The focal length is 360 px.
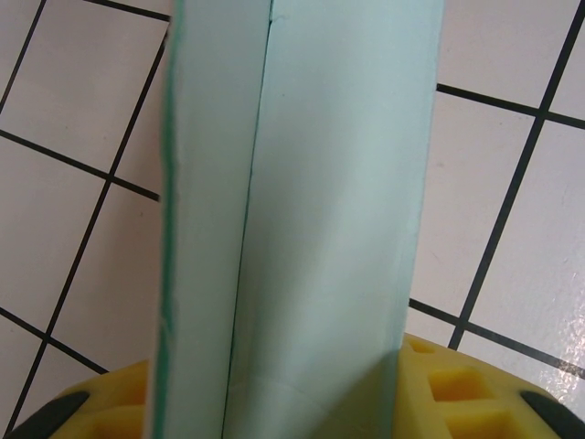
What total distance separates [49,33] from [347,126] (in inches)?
9.96

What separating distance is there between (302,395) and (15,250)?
0.228m

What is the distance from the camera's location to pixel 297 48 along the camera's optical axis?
7.1cm

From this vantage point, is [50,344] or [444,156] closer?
[444,156]

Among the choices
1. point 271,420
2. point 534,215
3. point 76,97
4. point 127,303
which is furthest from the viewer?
point 76,97

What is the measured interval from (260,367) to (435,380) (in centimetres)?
3.3

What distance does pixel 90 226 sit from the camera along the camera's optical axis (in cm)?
20.9

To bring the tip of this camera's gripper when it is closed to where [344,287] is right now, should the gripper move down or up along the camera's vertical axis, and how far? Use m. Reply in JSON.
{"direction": "up", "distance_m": 0.021}

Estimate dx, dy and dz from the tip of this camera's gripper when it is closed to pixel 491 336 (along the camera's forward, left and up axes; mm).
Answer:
(61, -85, -15)

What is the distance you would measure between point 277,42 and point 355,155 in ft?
0.088

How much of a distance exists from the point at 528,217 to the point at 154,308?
0.188 meters

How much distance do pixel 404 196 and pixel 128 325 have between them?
0.580 feet

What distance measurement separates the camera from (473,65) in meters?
0.169

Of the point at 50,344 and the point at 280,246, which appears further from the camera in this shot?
the point at 50,344

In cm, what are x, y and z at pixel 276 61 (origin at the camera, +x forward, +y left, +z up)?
(7.0, 0.3, 3.1)

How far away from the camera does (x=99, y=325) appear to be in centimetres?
20.1

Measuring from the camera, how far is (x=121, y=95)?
8.41 inches

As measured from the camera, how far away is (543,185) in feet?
0.512

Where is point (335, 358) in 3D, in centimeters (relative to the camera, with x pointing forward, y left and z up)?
(7.1, -0.9, -2.7)

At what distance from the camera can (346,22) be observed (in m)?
0.072

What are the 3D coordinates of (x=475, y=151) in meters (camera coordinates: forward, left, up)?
(0.164, -0.085, 0.032)

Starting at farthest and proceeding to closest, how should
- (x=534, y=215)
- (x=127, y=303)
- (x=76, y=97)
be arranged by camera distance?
(x=76, y=97) → (x=127, y=303) → (x=534, y=215)

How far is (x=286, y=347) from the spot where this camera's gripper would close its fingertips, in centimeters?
2.7

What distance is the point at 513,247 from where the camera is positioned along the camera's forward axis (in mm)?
156

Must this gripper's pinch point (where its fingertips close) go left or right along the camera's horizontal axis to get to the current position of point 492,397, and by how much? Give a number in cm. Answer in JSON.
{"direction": "right", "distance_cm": 3.3}

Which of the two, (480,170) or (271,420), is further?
(480,170)

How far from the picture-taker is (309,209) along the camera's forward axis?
70 millimetres
